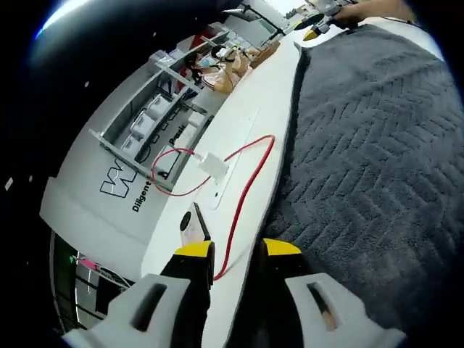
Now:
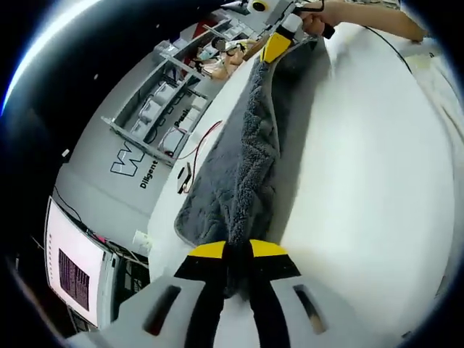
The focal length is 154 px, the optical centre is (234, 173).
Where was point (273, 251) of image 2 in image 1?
on the gripper
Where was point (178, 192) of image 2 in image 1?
hidden
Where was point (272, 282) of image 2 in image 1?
on the gripper
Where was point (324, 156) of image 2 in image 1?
out of view
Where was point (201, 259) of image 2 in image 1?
on the gripper
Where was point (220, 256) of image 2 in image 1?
on the gripper
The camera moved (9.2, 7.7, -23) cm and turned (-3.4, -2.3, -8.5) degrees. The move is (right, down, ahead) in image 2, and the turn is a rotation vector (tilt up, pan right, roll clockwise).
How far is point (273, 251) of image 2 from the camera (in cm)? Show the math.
Match in image 1: it moves with the camera, so can't triangulate
Depth by eye ~ 8.7 cm
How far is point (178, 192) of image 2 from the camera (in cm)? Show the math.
Match in image 1: hidden, so can't triangulate
Depth by eye ~ 48.3 cm
